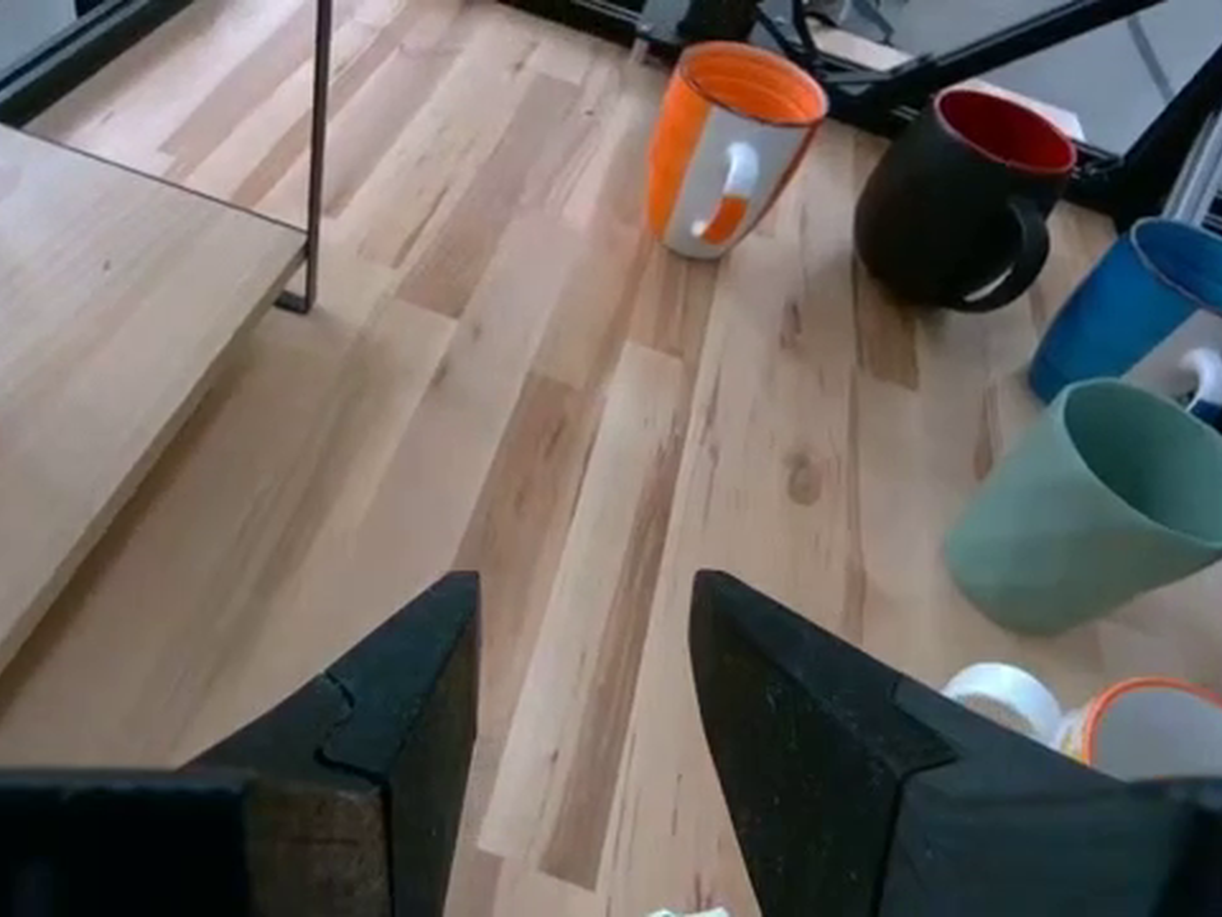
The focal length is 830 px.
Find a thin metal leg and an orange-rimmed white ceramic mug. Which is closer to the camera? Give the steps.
Thin metal leg: pixel (322, 54), depth ≈ 31.1 cm
Orange-rimmed white ceramic mug: pixel (701, 212), depth ≈ 47.2 cm
Comparison: 31.1 < 47.2
Closer to the camera: thin metal leg
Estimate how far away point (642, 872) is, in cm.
29.2
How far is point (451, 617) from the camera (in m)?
0.088
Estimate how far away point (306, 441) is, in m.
0.374
